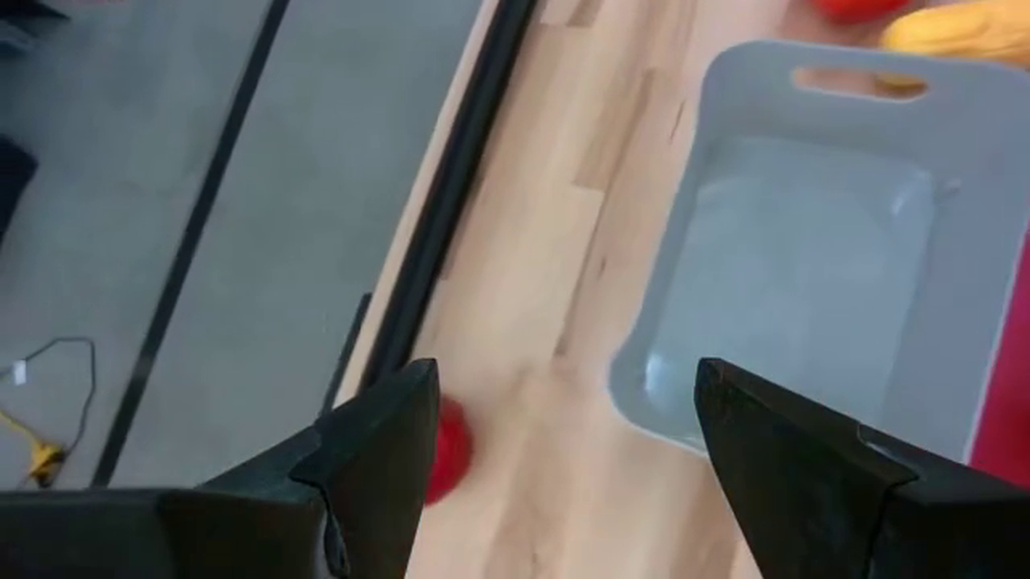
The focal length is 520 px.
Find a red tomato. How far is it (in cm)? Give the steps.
Location: (453, 459)
Edge pixels: (446, 494), (459, 405)
Size in pixels = √((459 - 446)² + (494 - 405)²) = 90 px
Physical size ≈ 5.1 cm
Depth = focal length · physical size / size in pixels = 520 · 5.1 / 90 = 29.5 cm
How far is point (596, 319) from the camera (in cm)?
32.3
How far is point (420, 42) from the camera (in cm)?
149.2
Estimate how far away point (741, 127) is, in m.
0.30
